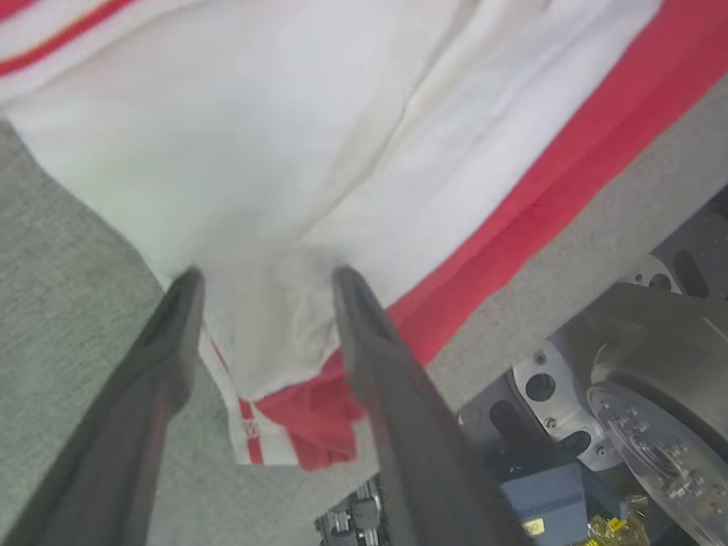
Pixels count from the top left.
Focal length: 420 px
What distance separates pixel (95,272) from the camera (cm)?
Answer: The range from the camera to pixel (95,272) is 10 cm.
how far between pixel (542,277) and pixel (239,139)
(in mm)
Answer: Measured point to point, pixel (542,277) and pixel (239,139) are 114 mm apart.
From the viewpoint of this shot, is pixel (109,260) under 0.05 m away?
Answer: no
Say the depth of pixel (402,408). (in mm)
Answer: Along the camera's viewing axis, pixel (402,408) is 75 mm out.
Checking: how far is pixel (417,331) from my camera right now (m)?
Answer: Pixel (417,331) sits 0.15 m from the camera.
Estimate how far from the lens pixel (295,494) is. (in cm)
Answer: Looking through the camera, pixel (295,494) is about 15 cm away.
